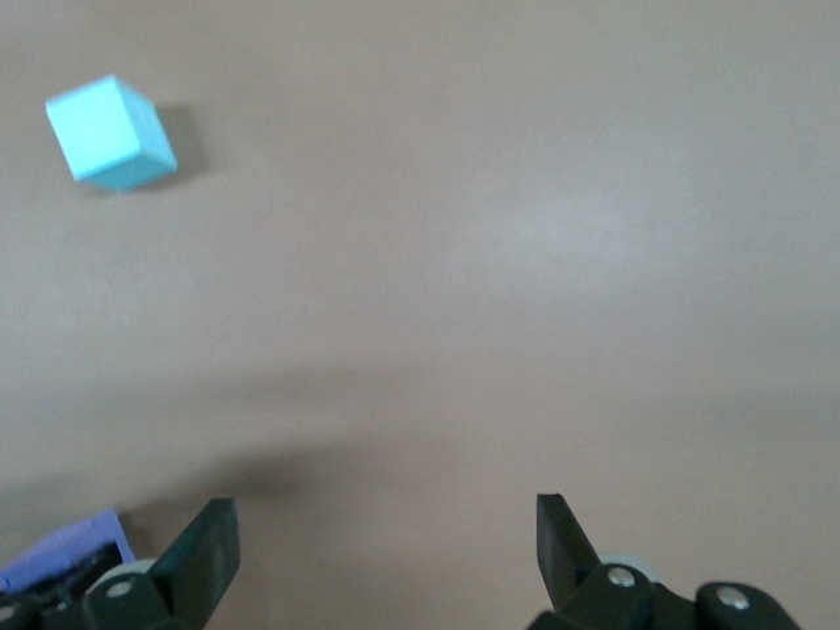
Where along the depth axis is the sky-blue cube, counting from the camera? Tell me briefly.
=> The camera is separated from the sky-blue cube by 0.390 m.
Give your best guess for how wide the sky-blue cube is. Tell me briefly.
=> The sky-blue cube is roughly 0.082 m across.
